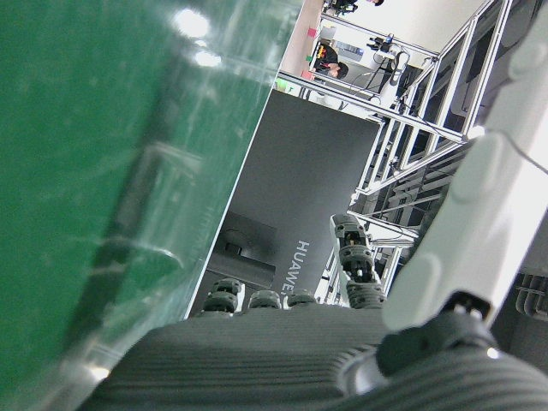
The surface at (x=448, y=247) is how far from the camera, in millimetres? 72
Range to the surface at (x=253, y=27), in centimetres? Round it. 17
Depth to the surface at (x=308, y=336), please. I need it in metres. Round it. 0.09
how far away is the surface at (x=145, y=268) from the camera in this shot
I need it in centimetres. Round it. 14
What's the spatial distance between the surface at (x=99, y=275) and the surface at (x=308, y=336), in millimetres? 54
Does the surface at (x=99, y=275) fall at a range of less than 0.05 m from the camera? no
